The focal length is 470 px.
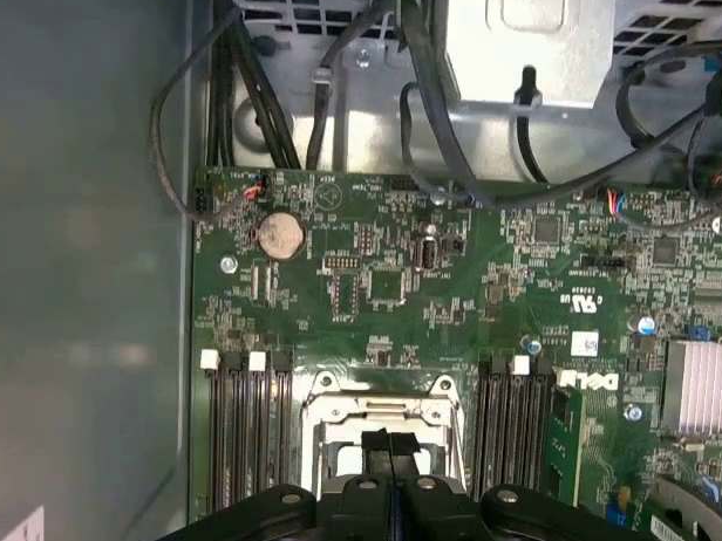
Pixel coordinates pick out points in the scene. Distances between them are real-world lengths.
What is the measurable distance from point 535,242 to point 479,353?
0.059 metres

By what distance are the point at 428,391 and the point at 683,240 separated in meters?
0.144

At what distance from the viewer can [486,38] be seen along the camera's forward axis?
0.131 meters

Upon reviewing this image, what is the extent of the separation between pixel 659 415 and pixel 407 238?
0.153 meters

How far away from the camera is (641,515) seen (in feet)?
0.672

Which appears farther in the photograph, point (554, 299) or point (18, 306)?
point (554, 299)

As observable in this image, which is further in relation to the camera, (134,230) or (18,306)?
(134,230)

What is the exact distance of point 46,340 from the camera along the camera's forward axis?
11.4 centimetres

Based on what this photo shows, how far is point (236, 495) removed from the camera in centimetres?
21.9

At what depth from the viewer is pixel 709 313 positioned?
22.4cm

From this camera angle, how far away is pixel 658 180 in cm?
23.2

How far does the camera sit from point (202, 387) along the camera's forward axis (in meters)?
0.216

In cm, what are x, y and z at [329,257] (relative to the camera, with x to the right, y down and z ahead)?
(-1.4, -0.6, 21.6)

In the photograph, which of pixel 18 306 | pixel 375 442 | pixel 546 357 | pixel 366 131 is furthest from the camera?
pixel 366 131

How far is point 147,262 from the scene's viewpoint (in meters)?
0.171

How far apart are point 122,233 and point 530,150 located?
0.178 meters

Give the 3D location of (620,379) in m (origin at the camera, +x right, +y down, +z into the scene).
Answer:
(0.128, 0.054, 0.225)

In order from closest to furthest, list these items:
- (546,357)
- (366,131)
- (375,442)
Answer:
(375,442) → (546,357) → (366,131)

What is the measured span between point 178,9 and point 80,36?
0.264 feet

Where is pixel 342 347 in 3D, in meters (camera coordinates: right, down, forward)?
(-0.009, 0.036, 0.219)

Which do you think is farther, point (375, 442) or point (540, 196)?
point (540, 196)

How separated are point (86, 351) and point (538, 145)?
213 mm

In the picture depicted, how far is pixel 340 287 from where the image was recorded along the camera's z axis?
218 millimetres
